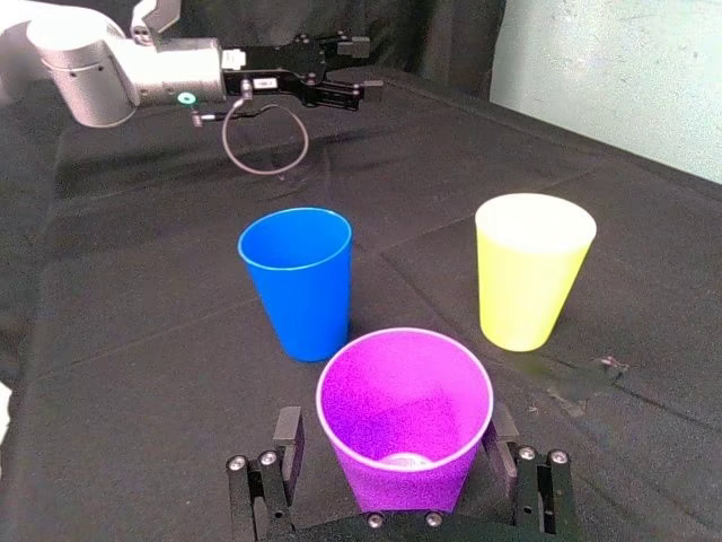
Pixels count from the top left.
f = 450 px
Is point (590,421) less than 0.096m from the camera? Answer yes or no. No
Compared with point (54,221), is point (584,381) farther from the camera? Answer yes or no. No
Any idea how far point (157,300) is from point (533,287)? Approximately 0.271m
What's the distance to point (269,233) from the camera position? Approximately 0.272m
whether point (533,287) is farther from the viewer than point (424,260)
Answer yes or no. No
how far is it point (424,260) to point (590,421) Approximately 0.171m
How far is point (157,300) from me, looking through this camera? Approximately 0.341m
